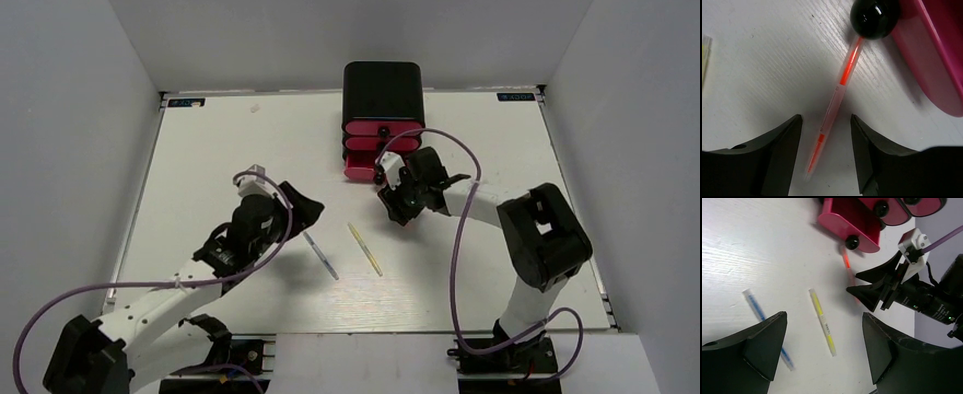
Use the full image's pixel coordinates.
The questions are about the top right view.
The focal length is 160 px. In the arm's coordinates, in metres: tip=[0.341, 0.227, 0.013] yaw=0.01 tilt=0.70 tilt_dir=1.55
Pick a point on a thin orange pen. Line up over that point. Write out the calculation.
Thin orange pen: at (836, 92)
Spot straight below the gripper: (825, 117)
Error right in the picture ≈ 0.009 m
Error up in the picture ≈ 0.025 m
Picture right, in the arm's axes = (cos(yaw), sin(yaw)) = (cos(0.01), sin(0.01)) = (1.000, 0.010)
Picture up, in the arm's axes = (-sin(yaw), cos(yaw)) = (-0.010, 1.000)
Move = error right * picture right + error up * picture up = 0.009 * (1.000, 0.010) + 0.025 * (-0.010, 1.000) = (0.009, 0.025) m
Target = tip + move = (0.341, 0.227) + (0.009, 0.025) = (0.350, 0.252) m
Distance to move = sqrt(0.009^2 + 0.025^2) = 0.027 m
Lined up already (within 0.02 m)? 0.027 >= 0.02, so no
